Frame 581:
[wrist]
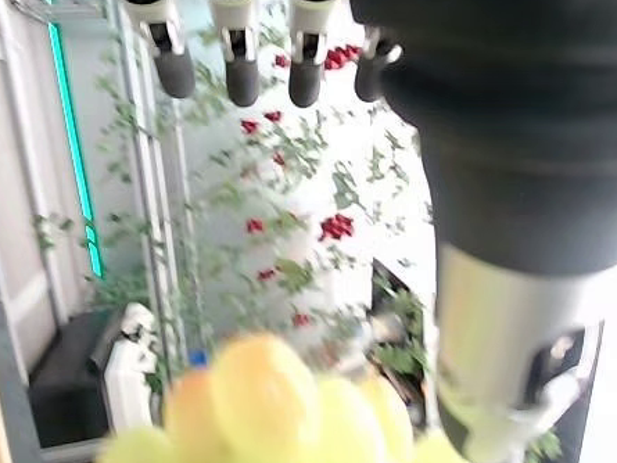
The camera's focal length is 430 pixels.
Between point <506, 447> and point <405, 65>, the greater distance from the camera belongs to point <506, 447>.
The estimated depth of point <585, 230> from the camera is 6.2 cm.
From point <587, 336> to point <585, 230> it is 2.5 cm.
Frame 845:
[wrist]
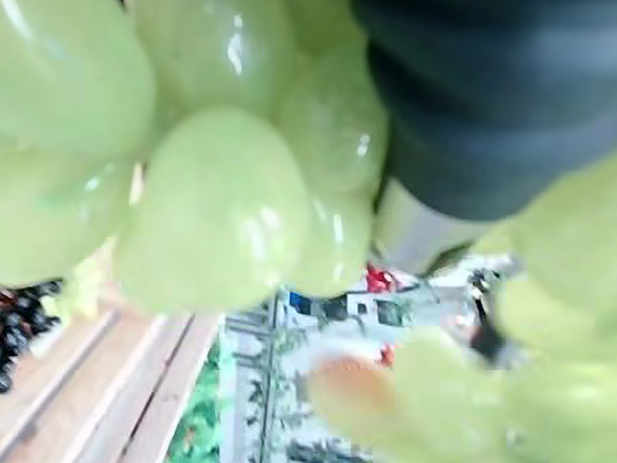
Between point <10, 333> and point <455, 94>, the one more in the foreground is point <455, 94>.
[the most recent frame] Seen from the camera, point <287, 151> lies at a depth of 7.6 cm.
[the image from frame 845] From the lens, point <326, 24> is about 8.0 cm away.
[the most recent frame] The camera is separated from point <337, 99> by 7.9 cm.
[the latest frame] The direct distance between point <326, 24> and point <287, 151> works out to 2.5 cm.
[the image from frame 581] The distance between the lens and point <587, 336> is 7.6 cm.
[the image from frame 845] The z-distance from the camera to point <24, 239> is 7.7 cm.
